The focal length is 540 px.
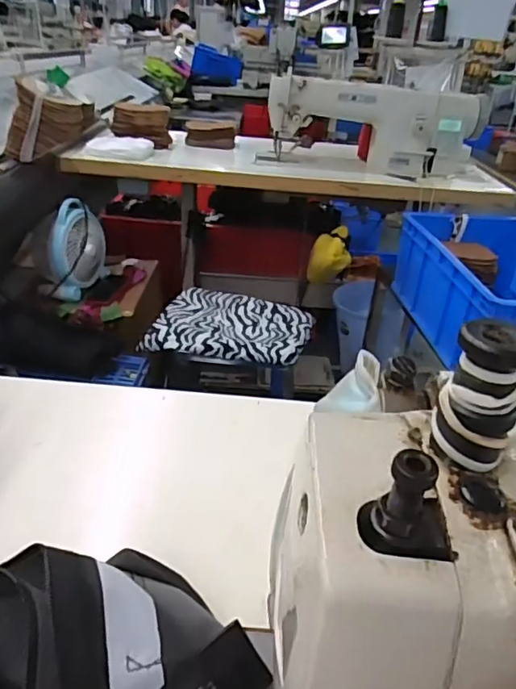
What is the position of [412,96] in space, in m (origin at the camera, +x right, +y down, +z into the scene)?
(0.441, -0.708, 1.529)

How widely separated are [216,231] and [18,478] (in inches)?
70.26

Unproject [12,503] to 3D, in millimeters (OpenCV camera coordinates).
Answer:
(-189, 123, 413)

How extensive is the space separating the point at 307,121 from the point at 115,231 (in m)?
0.864

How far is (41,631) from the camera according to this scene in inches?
10.12

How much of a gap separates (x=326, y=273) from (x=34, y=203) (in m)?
1.109

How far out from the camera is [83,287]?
1511mm

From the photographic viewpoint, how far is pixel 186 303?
1.405 metres

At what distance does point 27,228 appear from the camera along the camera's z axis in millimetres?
1966

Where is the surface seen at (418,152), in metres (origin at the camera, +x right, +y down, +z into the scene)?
(0.486, -0.583, 1.626)

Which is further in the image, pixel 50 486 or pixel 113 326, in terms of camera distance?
pixel 113 326

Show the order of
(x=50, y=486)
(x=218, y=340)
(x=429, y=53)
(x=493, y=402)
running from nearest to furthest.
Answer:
(x=493, y=402), (x=50, y=486), (x=218, y=340), (x=429, y=53)

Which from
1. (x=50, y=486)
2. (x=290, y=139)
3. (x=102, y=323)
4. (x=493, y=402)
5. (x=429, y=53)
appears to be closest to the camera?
(x=493, y=402)

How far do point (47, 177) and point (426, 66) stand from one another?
1.403 meters

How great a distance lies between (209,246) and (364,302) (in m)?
0.670

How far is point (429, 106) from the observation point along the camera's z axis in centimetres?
154.6

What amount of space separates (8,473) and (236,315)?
0.997 m

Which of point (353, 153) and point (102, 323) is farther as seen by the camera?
point (353, 153)

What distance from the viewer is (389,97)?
4.994 ft

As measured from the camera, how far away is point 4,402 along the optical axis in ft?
1.622

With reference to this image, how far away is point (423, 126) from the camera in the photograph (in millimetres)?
1578

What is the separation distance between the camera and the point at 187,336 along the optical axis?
48.97 inches

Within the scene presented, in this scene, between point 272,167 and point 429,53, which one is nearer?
point 272,167
